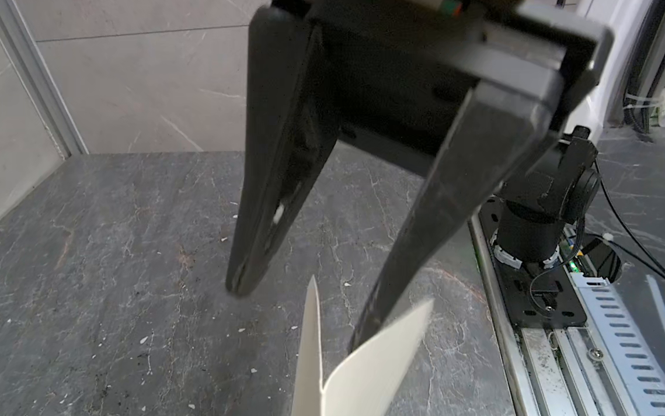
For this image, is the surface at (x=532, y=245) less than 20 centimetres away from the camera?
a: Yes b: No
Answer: b
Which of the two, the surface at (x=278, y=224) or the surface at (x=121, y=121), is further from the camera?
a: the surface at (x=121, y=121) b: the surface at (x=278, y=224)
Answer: a
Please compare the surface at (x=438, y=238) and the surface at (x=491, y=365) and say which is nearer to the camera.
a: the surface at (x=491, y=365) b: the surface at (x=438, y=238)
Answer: b
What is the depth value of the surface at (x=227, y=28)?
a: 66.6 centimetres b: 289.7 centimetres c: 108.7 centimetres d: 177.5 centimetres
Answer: a
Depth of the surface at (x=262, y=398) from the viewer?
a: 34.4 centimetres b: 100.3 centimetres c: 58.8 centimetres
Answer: a
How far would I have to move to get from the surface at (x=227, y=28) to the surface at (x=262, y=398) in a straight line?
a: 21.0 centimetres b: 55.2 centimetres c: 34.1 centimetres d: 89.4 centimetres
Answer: b
